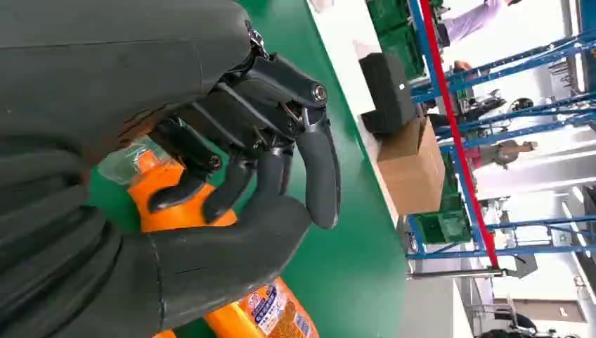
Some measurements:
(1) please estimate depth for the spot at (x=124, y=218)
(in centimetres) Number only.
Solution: 24
